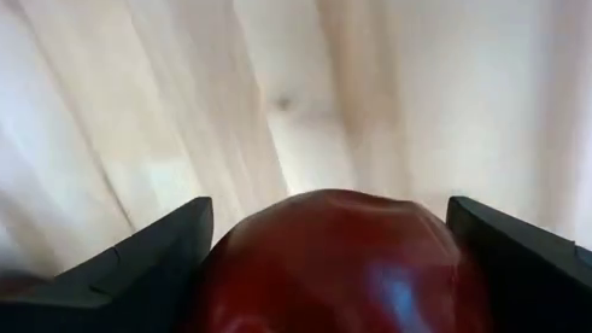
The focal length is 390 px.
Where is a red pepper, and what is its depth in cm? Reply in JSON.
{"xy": [341, 288], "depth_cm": 7.1}
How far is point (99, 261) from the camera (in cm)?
7.0
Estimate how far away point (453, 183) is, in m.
0.188
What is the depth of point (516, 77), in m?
0.158
